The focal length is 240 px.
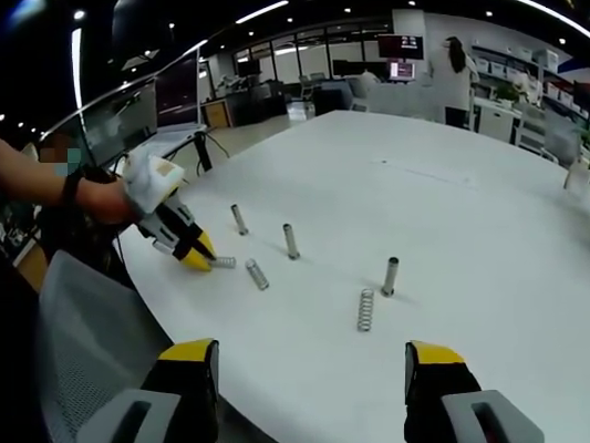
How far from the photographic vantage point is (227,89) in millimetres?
4838

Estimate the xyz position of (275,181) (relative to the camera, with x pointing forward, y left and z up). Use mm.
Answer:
(562, 48, 98)

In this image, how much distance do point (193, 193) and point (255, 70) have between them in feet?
17.471

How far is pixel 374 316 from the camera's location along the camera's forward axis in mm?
244

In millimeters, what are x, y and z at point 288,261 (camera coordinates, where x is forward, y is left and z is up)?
(340, 10, -59)

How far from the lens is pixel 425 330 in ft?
0.700

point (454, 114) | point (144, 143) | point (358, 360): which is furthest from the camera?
point (454, 114)

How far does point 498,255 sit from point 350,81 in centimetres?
286.3

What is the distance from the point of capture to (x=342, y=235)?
14.37 inches

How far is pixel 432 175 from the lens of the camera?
482mm

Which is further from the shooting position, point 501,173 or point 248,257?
point 501,173

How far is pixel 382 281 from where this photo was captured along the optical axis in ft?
0.922

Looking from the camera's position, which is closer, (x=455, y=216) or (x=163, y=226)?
(x=163, y=226)

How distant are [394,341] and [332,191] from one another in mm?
331

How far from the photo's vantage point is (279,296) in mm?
292

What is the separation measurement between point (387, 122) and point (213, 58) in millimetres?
6171

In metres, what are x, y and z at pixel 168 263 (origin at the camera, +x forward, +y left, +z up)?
(0.385, 0.234, -0.072)

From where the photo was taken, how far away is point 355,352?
0.213 meters

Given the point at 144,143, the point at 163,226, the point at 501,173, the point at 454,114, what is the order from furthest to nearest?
the point at 454,114, the point at 144,143, the point at 501,173, the point at 163,226

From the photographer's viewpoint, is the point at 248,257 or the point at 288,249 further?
the point at 248,257

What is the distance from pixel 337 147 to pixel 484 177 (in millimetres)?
437

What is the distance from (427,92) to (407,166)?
0.948 metres

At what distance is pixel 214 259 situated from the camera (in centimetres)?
35.7
